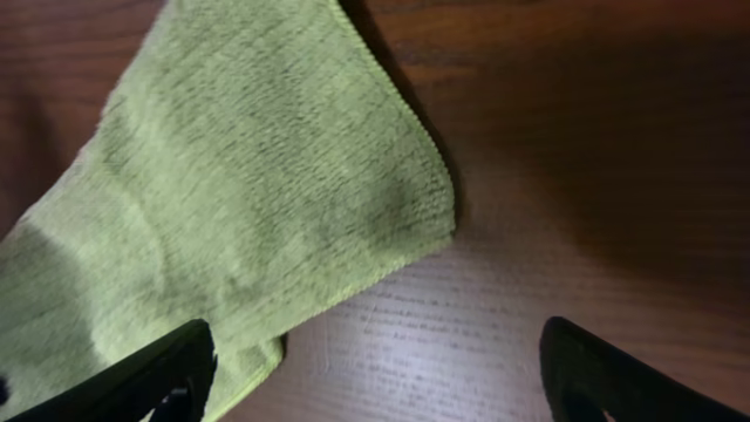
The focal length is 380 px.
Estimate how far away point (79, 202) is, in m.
0.209
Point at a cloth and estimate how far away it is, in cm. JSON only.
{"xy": [253, 191], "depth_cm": 16.3}
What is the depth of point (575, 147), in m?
0.118
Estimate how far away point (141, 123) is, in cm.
17.9
